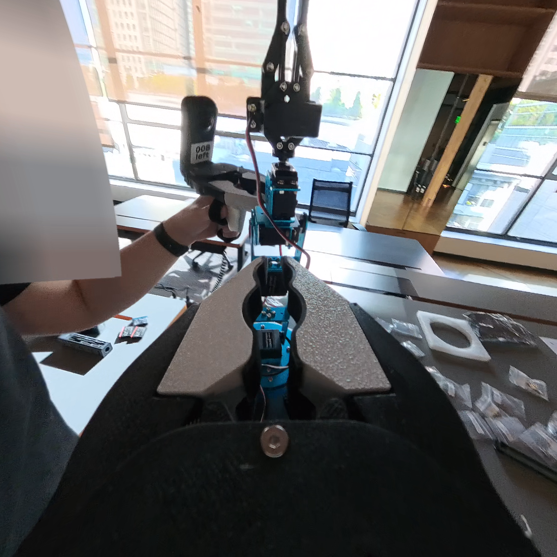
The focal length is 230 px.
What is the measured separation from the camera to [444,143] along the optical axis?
2475 millimetres

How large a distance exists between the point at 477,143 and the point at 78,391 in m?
3.61

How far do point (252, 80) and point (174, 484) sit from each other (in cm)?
389.0

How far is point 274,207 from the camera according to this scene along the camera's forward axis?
0.20 metres

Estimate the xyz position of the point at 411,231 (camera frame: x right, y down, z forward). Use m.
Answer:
(1.710, -0.608, 2.997)

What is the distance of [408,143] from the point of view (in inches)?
99.69

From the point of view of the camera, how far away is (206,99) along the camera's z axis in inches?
11.42

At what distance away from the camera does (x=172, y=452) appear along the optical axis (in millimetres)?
48

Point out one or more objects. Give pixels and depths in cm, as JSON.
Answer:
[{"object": "black bar", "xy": [84, 343], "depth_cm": 78.4}]

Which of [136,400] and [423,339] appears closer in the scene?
[136,400]

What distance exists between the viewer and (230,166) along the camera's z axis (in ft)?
1.16

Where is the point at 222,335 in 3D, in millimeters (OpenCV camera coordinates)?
(-19, 20, 81)

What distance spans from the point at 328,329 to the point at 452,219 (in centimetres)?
433.2

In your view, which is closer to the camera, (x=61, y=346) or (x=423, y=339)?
(x=423, y=339)

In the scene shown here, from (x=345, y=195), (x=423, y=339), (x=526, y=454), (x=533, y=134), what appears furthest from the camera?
(x=533, y=134)

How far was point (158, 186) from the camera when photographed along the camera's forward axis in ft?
12.73

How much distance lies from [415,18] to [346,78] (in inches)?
30.24

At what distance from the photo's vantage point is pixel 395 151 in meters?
2.60
